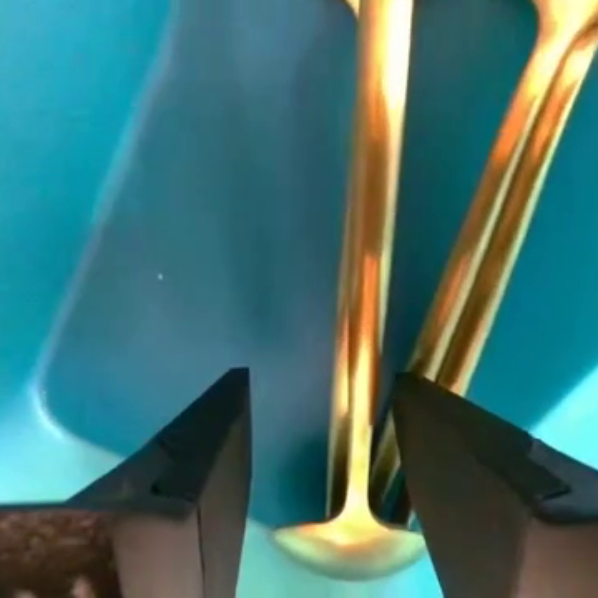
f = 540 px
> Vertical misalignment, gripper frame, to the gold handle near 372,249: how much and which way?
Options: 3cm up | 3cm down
3cm up
